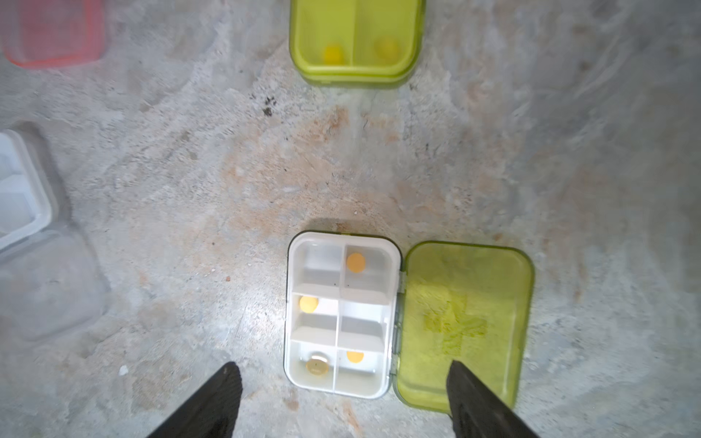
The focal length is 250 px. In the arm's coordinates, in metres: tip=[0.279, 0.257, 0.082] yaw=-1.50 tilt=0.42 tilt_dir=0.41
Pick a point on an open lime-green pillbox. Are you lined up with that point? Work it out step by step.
Open lime-green pillbox: pixel (342, 314)
Where the gripper would land: (356, 306)
Offset right in the picture ≈ -0.009 m
Offset up in the picture ≈ -0.005 m
Picture right, in the arm's axes = (cos(yaw), sin(yaw)) = (cos(-1.50), sin(-1.50)) = (0.071, -0.997)
Picture up, in the arm's axes = (-sin(yaw), cos(yaw)) = (0.997, 0.071)
Move = offset right × picture right + offset up × picture up = -0.009 × (0.071, -0.997) + (-0.005) × (0.997, 0.071) = (-0.006, 0.009) m
New position = tip + move = (0.279, 0.257) + (-0.006, 0.009) = (0.273, 0.266) m
Distance to move = √((-0.006)² + 0.009²) = 0.011 m
Lined up (within 0.02 m)? 0.011 < 0.02, so yes
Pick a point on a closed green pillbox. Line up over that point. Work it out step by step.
Closed green pillbox: pixel (356, 41)
Where the gripper would land: (356, 306)
Offset right in the picture ≈ 0.000 m
Offset up in the picture ≈ 0.143 m
Picture right, in the arm's axes = (cos(yaw), sin(yaw)) = (cos(-1.50), sin(-1.50)) = (0.071, -0.997)
Picture up, in the arm's axes = (-sin(yaw), cos(yaw)) = (0.997, 0.071)
Move = offset right × picture right + offset up × picture up = 0.000 × (0.071, -0.997) + 0.143 × (0.997, 0.071) = (0.143, 0.010) m
New position = tip + move = (0.279, 0.257) + (0.143, 0.010) = (0.422, 0.267) m
Distance to move = √(0.143² + 0.010²) = 0.143 m
Lined up already (within 0.02 m)? 0.143 ≥ 0.02, so no
